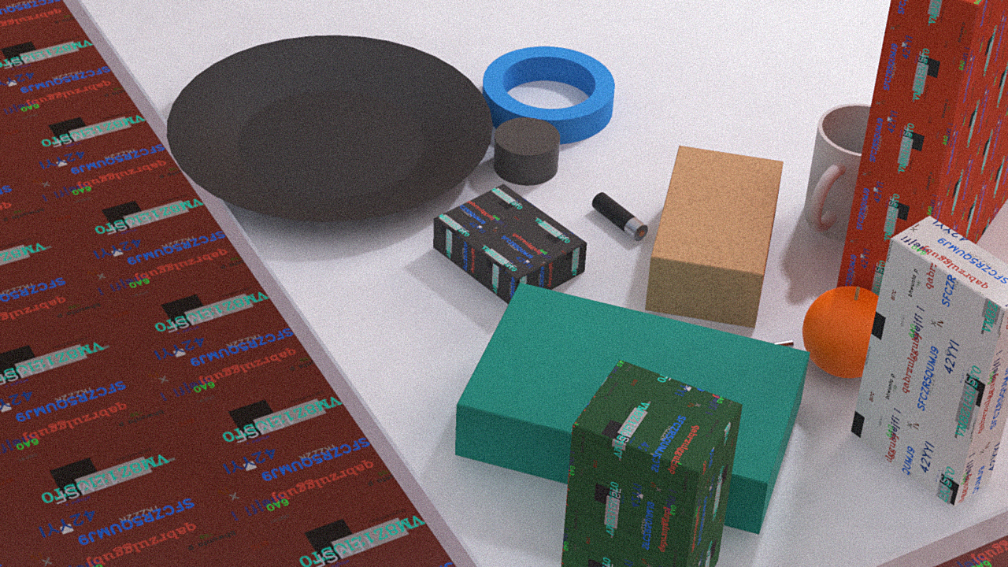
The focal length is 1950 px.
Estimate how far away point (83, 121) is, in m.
2.708
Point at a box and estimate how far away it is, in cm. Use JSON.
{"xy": [714, 236], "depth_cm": 138.8}
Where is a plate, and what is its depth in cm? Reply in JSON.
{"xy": [329, 128], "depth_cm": 155.2}
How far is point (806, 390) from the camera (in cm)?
134.0
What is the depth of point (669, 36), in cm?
168.4
